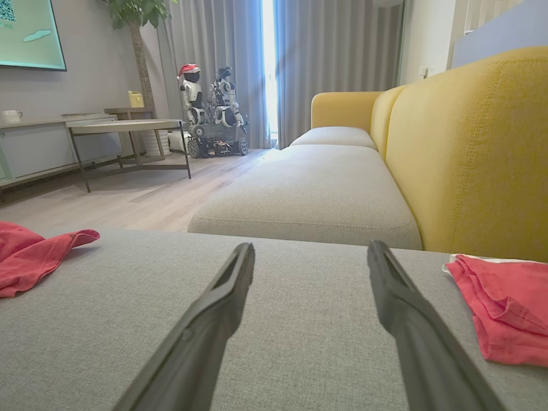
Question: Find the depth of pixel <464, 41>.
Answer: 1.33 m.

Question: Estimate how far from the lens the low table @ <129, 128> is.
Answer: 2.06 m.

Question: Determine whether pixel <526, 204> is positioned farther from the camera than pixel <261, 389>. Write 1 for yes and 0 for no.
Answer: 1

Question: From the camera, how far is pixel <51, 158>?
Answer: 2.27 m.

